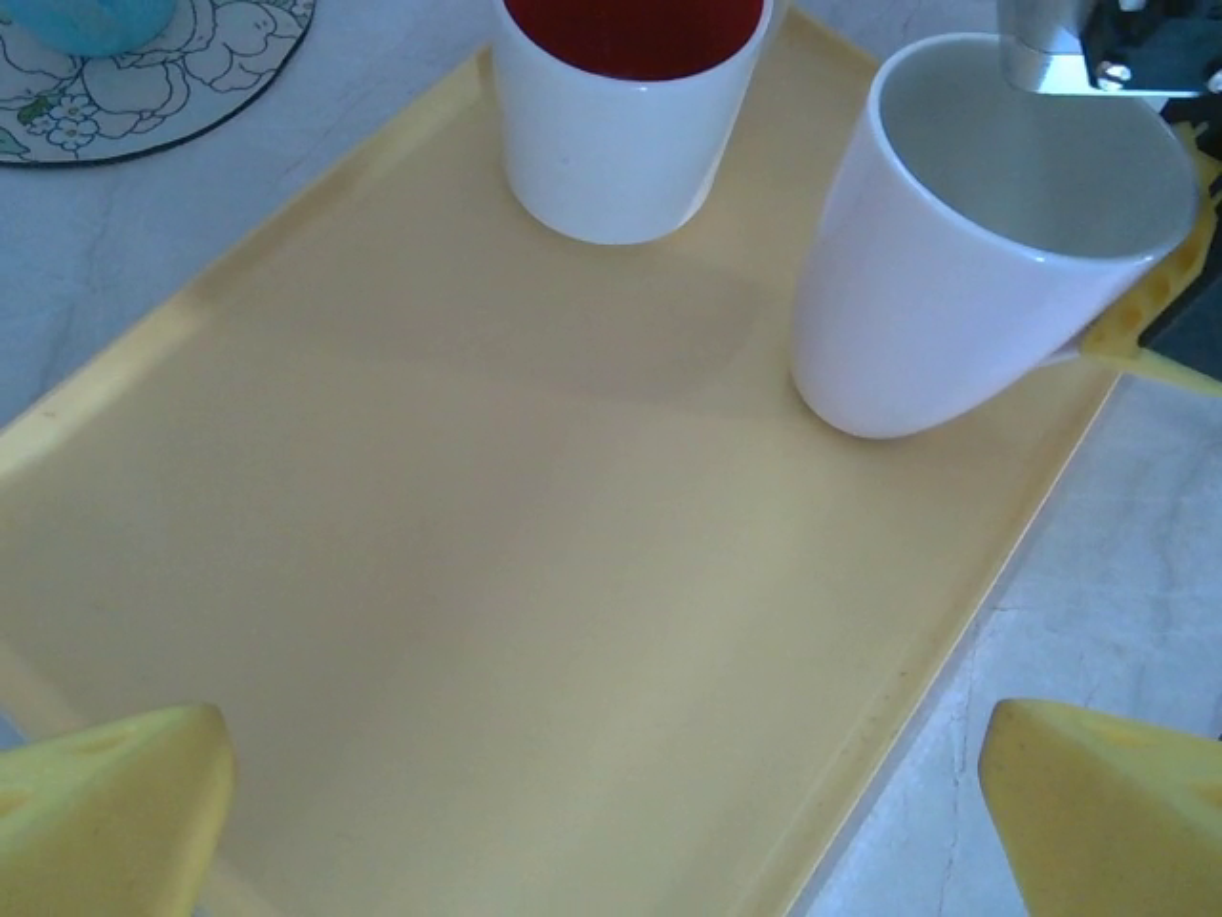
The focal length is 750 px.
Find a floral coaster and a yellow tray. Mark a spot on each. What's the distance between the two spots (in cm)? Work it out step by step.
Floral coaster: pixel (69, 109), depth: about 28.6 cm
Yellow tray: pixel (464, 495), depth: about 24.7 cm
Gap across the image: about 21.7 cm
Depth gap = 28.6 - 24.7 = 3.9 cm
Distance = sqrt(gap across the image^2 + depth gap^2) = sqrt(21.7^2 + 3.9^2) = 22.0 cm
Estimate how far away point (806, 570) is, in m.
0.248
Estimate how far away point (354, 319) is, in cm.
26.5
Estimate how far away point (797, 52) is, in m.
0.323
